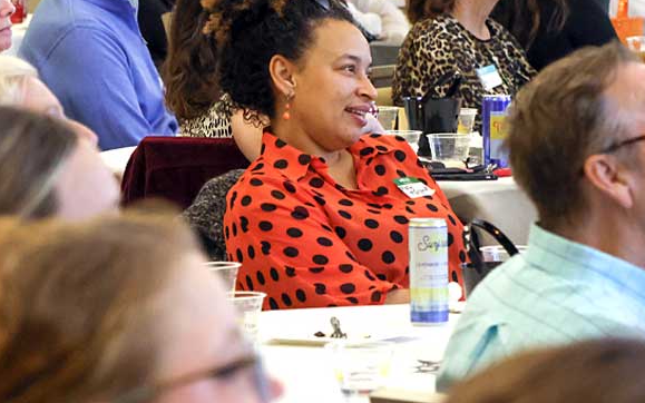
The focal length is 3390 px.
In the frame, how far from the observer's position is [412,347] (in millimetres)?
5680

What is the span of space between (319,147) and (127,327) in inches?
194

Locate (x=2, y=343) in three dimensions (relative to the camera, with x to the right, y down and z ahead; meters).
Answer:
(-0.21, 0.09, 2.19)

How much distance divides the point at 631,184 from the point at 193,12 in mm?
4337

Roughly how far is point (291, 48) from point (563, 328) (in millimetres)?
2807

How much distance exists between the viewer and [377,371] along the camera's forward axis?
199 inches

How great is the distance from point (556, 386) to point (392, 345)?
3581 mm

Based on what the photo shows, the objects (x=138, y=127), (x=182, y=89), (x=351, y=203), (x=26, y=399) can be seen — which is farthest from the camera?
(x=138, y=127)

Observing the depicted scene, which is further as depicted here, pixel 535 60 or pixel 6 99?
pixel 535 60

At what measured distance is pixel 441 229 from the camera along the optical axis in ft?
19.9

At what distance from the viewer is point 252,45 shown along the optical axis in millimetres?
7293

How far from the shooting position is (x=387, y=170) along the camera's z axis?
7218 millimetres

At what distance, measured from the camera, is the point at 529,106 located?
4.93 m

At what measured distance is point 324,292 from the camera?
6.63 m

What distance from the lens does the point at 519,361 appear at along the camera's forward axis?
7.13 ft

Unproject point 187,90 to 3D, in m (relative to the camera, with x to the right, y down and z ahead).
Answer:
(-0.35, -0.29, 8.79)

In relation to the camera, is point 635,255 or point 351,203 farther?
point 351,203

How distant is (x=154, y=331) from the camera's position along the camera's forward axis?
2.23 meters

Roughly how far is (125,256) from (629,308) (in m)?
2.42

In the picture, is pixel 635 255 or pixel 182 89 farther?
pixel 182 89

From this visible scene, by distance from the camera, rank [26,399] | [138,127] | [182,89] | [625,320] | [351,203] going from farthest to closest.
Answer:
[138,127] > [182,89] > [351,203] > [625,320] > [26,399]

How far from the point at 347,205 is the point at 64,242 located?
4731 millimetres

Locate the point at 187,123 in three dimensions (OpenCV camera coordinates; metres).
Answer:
(-0.35, -0.20, 8.84)
